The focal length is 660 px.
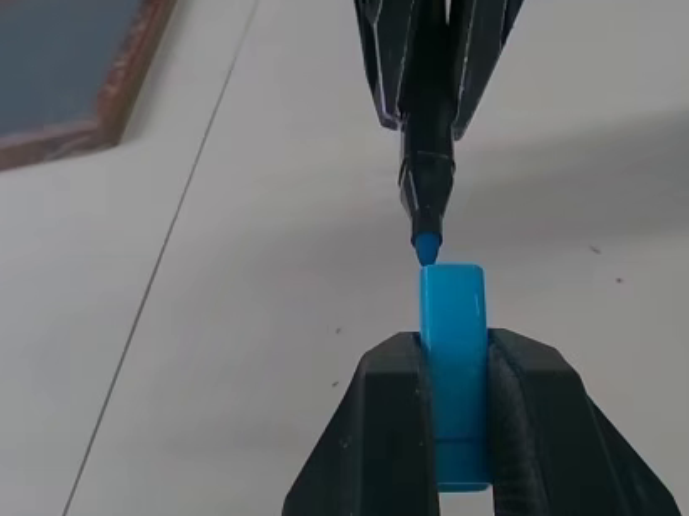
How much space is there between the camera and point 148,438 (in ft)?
0.861

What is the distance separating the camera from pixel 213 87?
0.441 m

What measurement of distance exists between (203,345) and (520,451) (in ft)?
0.763

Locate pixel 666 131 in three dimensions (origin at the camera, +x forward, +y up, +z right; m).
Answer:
(0.303, 0.060, 0.151)

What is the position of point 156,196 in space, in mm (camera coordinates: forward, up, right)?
(373, 33, -102)

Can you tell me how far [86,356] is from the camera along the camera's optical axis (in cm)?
30.2

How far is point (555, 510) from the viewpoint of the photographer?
6.0 centimetres

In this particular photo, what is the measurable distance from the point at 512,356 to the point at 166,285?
0.259 m

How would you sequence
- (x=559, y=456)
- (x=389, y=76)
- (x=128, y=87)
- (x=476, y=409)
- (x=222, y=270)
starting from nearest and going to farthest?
(x=559, y=456), (x=476, y=409), (x=389, y=76), (x=222, y=270), (x=128, y=87)

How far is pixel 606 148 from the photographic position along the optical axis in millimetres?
304

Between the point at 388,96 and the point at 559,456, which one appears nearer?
the point at 559,456

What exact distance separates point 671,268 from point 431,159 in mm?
165

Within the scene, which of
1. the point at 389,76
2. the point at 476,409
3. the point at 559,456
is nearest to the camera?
the point at 559,456

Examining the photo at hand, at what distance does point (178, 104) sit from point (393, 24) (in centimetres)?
32.9

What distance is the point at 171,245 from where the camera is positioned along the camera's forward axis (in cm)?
34.0

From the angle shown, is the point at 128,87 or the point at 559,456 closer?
the point at 559,456

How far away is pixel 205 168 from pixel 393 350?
1.013 ft

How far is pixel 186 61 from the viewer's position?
1.561ft

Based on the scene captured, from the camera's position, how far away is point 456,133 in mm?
138

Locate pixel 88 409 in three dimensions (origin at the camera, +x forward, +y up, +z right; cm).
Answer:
(28.1, -6.4, -10.7)

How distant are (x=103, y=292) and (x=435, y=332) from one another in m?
0.266

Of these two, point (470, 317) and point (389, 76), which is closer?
point (470, 317)

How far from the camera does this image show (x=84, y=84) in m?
0.449
